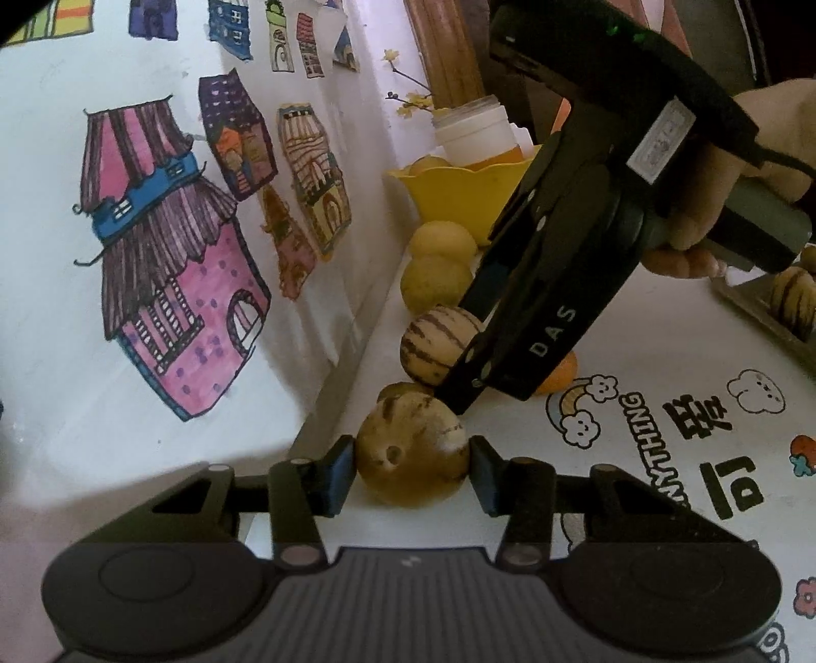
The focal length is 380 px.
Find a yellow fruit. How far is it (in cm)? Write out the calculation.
Position in the image: (412, 452)
Edges: (399, 396), (423, 506)
Span in the image = sqrt((423 - 399)^2 + (506 - 396)^2) = 113 px
Actual span ≈ 4.5 cm
Distance = focal length * actual span / span in the image = 380 * 4.5 / 113 = 15.1 cm
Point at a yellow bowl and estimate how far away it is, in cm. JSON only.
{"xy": [472, 199], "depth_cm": 34.2}
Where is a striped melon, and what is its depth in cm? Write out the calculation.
Position in the image: (432, 343)
Edges: (408, 375), (460, 308)
Span in the image = sqrt((460 - 408)^2 + (375 - 308)^2) = 85 px
Actual span ≈ 4.4 cm
Distance = focal length * actual span / span in the image = 380 * 4.4 / 85 = 19.7 cm
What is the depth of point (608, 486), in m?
0.08
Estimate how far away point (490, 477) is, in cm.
11.3
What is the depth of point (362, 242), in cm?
29.0
